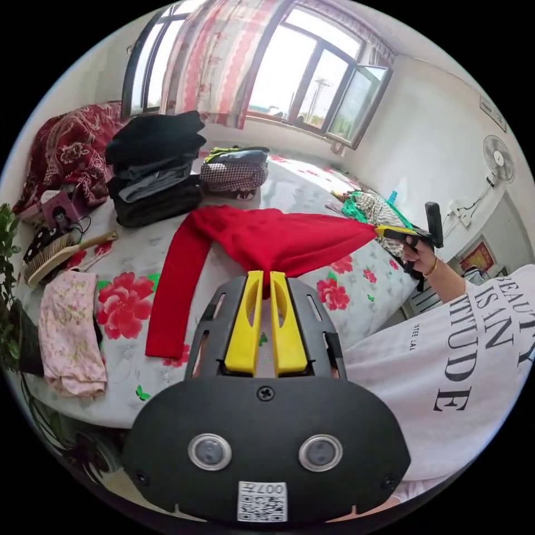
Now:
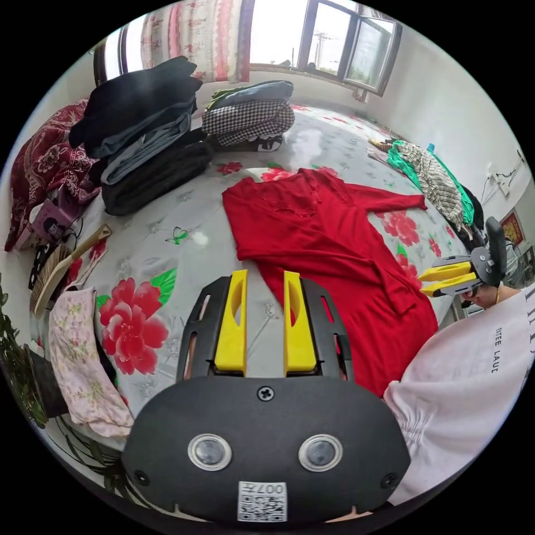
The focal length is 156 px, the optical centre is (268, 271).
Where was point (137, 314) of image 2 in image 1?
[133, 296]
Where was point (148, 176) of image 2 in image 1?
[155, 203]
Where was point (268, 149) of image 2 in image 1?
[244, 198]
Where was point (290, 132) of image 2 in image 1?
[264, 185]
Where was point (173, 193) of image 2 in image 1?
[170, 220]
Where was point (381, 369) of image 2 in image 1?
hidden
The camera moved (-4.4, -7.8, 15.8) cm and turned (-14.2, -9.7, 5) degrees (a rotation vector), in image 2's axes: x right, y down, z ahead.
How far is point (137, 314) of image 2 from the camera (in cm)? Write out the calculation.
Match in image 1: (133, 296)
Lens distortion: too large to triangulate
Depth: about 23.9 cm
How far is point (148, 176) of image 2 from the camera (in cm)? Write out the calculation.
Match in image 1: (155, 203)
Lens distortion: too large to triangulate
Depth: about 31.5 cm
